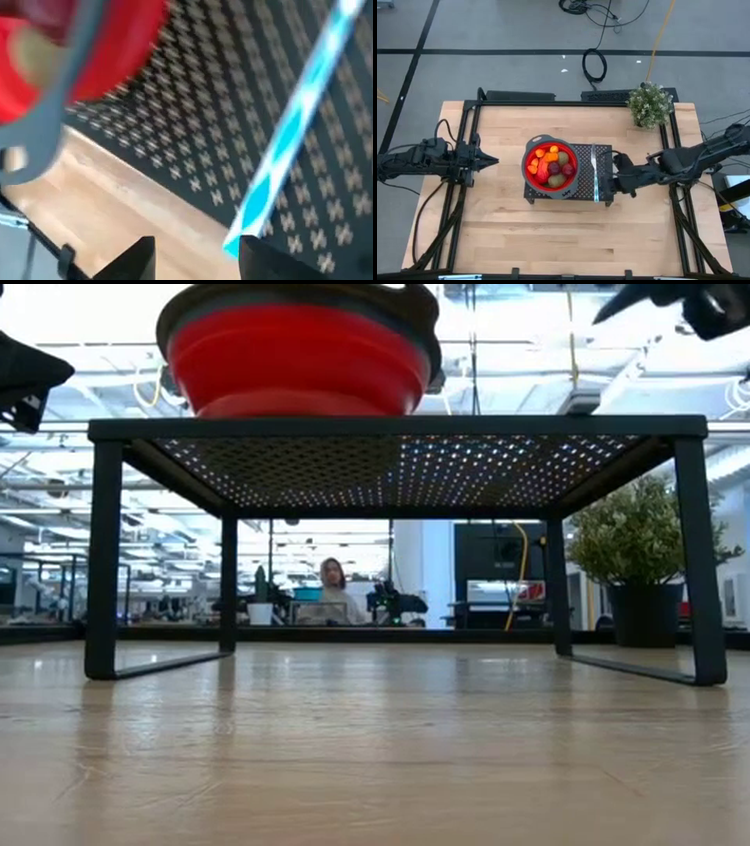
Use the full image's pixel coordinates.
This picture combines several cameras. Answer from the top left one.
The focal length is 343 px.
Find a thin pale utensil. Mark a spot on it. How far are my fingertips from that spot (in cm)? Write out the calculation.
Where the fingertips would meet: pixel (196, 249), depth ≈ 10.9 cm
Thin pale utensil: pixel (299, 116), depth ≈ 14.9 cm
Ahead = object depth − fingertip depth = 14.9 − 10.9 = 4.0 cm
Right of the fingertips ≈ 4.9 cm
Down from the fingertips ≈ -5.1 cm
Straight-line distance = √(ahead² + right² + down²) = √(4.0² + 4.9² + (-5.1)²) = 8.1 cm
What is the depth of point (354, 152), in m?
0.145
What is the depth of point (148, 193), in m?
0.406
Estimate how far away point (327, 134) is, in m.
0.150
